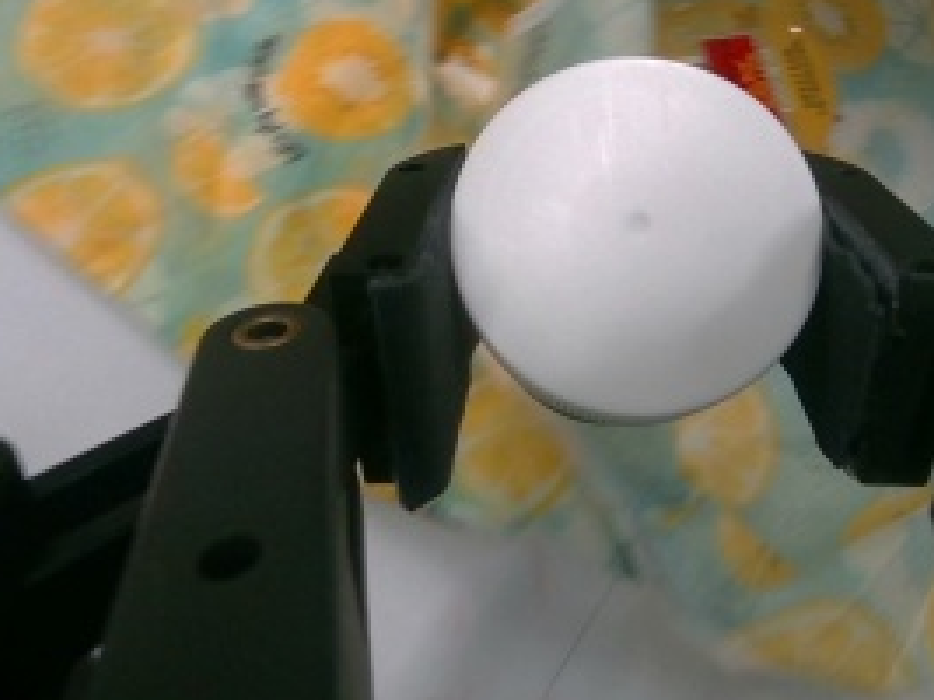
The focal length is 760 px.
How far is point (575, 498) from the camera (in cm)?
18.6
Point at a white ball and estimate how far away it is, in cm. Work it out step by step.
Pixel: (638, 208)
Edges: (453, 241), (820, 241)
Span in the image = 820 - 453 = 367 px
Physical span ≈ 4.5 cm
Distance from the camera = focal length · physical span / span in the image = 760 · 4.5 / 367 = 9.3 cm
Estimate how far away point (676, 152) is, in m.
0.09
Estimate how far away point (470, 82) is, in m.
0.26
